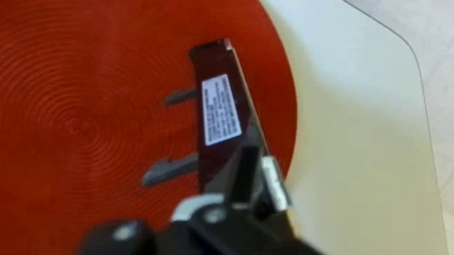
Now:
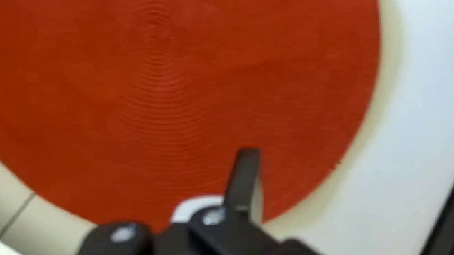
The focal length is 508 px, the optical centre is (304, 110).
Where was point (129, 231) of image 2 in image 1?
on the gripper
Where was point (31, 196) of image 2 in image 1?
out of view
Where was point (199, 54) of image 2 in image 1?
[126, 134]
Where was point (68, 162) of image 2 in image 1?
out of view
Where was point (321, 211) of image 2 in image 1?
hidden
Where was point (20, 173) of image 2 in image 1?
out of view
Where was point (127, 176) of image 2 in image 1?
out of view
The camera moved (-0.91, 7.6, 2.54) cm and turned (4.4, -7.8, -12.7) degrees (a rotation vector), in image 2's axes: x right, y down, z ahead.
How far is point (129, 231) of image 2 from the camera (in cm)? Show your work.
Same point in image 1: it moves with the camera, so can't triangulate
Depth by eye ≈ 10.8 cm
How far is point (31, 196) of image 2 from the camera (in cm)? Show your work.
Same point in image 1: out of view, so can't triangulate
Depth by eye ≈ 47.5 cm
